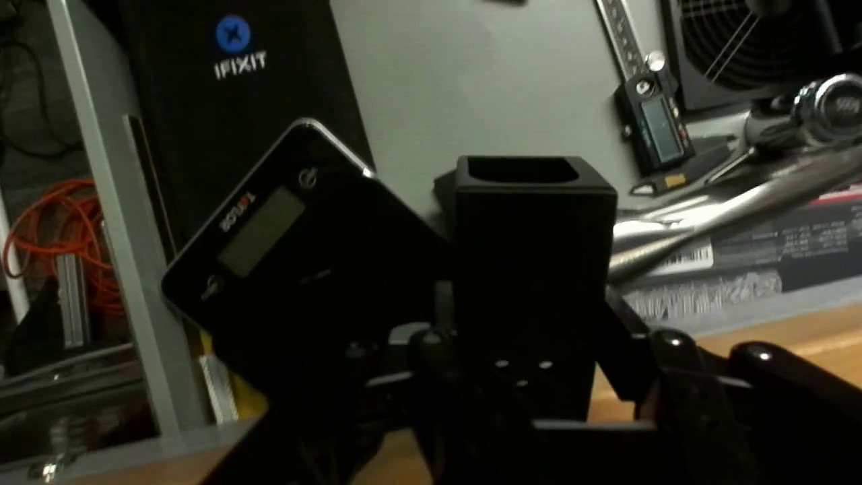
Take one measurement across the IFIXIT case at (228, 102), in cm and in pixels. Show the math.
Physical size ≈ 13.5 cm
Endpoints: (144, 125), (347, 70)
Size in pixels = √((347 - 144)² + (125 - 70)²) = 210 px
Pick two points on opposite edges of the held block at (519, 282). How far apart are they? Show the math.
Physical size ≈ 4.4 cm
Endpoints: (455, 275), (604, 292)
Size in pixels = √((604 - 455)² + (292 - 275)²) = 150 px
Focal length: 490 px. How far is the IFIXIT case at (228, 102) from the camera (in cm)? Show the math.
Distance = focal length · physical size / size in pixels = 490 · 13.5 / 210 = 31.5 cm
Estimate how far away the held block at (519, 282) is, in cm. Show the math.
Distance = focal length · physical size / size in pixels = 490 · 4.4 / 150 = 14.4 cm
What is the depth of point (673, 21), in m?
0.319
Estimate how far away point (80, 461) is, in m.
0.272
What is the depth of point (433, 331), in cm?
12.8
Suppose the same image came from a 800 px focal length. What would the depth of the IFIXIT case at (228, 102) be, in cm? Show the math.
Distance = focal length · physical size / size in pixels = 800 · 13.5 / 210 = 51.4 cm
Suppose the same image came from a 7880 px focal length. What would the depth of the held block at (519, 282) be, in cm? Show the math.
Distance = focal length · physical size / size in pixels = 7880 · 4.4 / 150 = 231.1 cm
